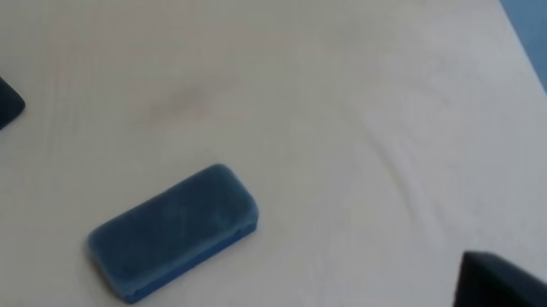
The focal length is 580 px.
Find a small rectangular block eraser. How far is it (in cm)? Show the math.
Pixel: (173, 229)
Opposite edges: (102, 274), (245, 187)
Size in the image = √((245 − 102)² + (274 − 187)²) = 167 px
Real size ≈ 11.2 cm
Depth = focal length × real size ÷ size in the image = 580 × 11.2 ÷ 167 = 38.9 cm
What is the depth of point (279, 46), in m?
0.517
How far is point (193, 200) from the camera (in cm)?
39.9
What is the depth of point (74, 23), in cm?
52.8
